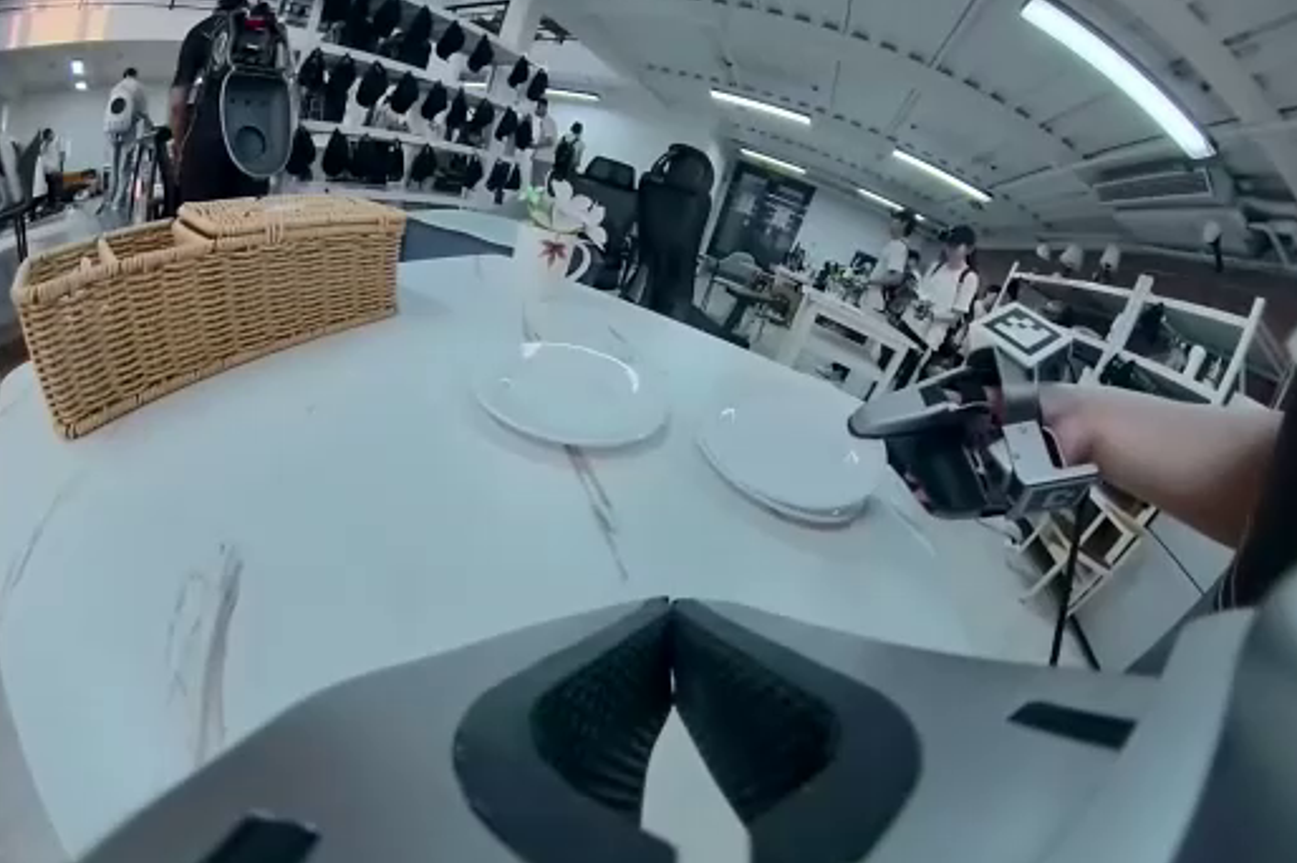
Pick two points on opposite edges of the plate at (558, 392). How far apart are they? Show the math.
Physical span ≈ 15.4 cm
Edges: (479, 379), (666, 410)
Span in the image = √((666 − 479)² + (410 − 379)²) = 190 px
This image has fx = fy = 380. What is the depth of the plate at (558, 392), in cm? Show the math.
Depth = focal length × physical span ÷ span in the image = 380 × 15.4 ÷ 190 = 30.8 cm
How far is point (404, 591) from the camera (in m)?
0.129
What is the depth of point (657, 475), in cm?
25.0
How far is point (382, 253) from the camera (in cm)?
28.1
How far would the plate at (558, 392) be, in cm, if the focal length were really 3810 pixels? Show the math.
Depth = focal length × physical span ÷ span in the image = 3810 × 15.4 ÷ 190 = 308.8 cm
